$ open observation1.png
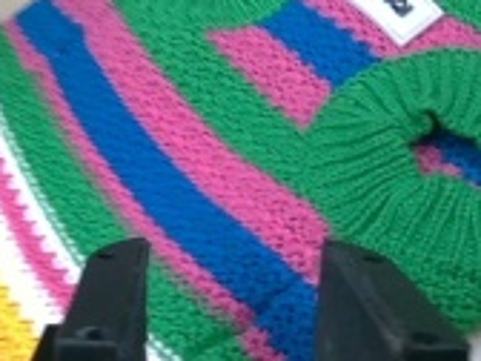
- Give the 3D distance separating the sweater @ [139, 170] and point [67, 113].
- 3.2cm
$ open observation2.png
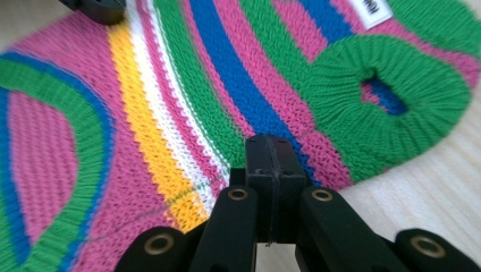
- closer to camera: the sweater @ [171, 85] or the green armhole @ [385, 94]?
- The green armhole
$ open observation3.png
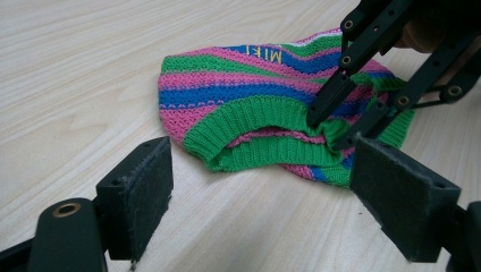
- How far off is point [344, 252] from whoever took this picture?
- 13.7cm
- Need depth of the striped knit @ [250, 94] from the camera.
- 16.5cm
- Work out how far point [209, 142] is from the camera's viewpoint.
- 15.1cm
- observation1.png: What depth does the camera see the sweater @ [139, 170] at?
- 16.4cm
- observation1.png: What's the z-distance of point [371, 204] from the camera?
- 14.6cm
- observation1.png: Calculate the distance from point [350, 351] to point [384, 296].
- 1.0cm
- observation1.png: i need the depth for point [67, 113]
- 17.8cm
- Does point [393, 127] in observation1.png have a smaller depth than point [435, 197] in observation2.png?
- No
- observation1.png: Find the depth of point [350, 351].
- 8.6cm
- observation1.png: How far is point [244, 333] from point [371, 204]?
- 4.1cm
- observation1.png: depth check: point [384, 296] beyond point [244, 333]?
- No
